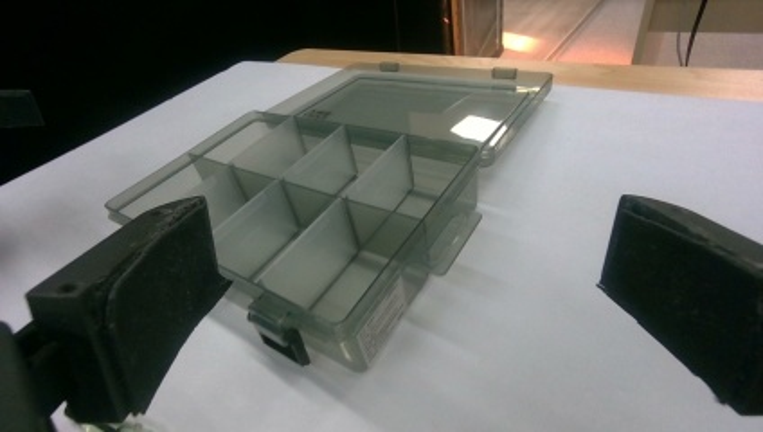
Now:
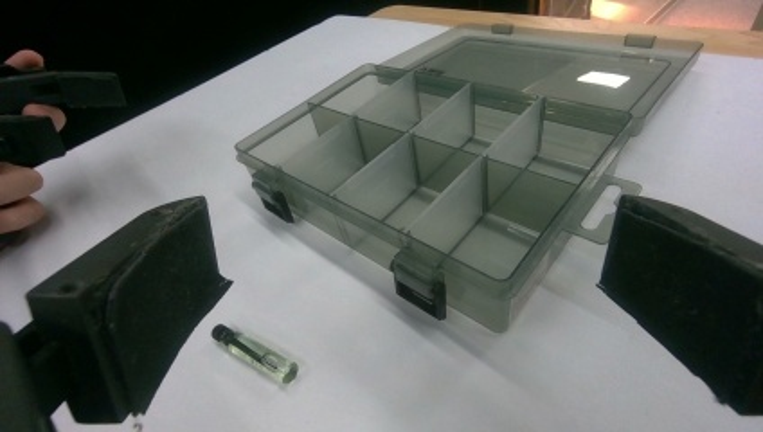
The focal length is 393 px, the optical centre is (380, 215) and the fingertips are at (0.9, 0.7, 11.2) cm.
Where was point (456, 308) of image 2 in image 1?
[320, 352]
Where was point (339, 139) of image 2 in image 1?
[216, 189]
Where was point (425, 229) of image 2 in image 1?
[285, 274]
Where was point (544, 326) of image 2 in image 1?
[403, 360]
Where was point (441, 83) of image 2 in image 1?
[320, 126]
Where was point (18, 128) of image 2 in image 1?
out of view
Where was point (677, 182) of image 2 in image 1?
[531, 205]
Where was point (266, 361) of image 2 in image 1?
out of view
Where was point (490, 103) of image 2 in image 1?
[364, 142]
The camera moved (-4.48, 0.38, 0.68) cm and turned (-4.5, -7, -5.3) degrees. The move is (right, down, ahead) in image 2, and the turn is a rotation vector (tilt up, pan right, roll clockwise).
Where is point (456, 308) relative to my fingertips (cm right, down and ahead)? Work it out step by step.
Match in image 1: (320, 352)
Lens distortion: small
Without the rotation = (320, 352) rotated by (4.5, 7, 5.3) degrees = (359, 313)
Disparity in x = 359 - 456 = -97 px
Pixels from centre = 359 - 380 = -21 px
Depth = (focal length × move right - pixels from centre × move ahead) / disparity = (393 × (-4.48) - (-21) × 0.68) / (-97) = (-1760.64 - (-14.28)) / (-97) = -1746.36 / (-97) = 18.0 cm
Right of the camera = (x - centre x) × depth / focal length = (456 - 380) × 18.0 / 393 = 3.5 cm
Down from the camera = (y - centre y) × depth / focal length = (308 - 215) × 18.0 / 393 = 4.3 cm
From the fingertips = (right, down, depth) - fingertips = (3.5, 4.3, 18.0) - (0.9, 0.7, 11.2) = (2.6, 3.6, 6.8) cm
Between the fingers? no
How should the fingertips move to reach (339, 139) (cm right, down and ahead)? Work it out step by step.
Match in image 1: (216, 189)
Lens distortion: small
Without the rotation = (216, 189) rotated by (4.5, 7, 5.3) degrees = (273, 147)
Disparity in x = 273 - 339 = -66 px
Pixels from centre = 273 - 380 = -107 px
Depth = (focal length × move right - pixels from centre × move ahead) / disparity = (393 × (-4.48) - (-107) × 0.68) / (-66) = (-1760.64 - (-72.76)) / (-66) = -1687.88 / (-66) = 25.6 cm
Right of the camera = (x - centre x) × depth / focal length = (339 - 380) × 25.6 / 393 = -2.7 cm
Down from the camera = (y - centre y) × depth / focal length = (139 - 215) × 25.6 / 393 = -5.0 cm
From the fingertips = (right, down, depth) - fingertips = (-2.7, -5.0, 25.6) - (0.9, 0.7, 11.2) = (-3.6, -5.7, 14.4) cm
Between the fingers? no
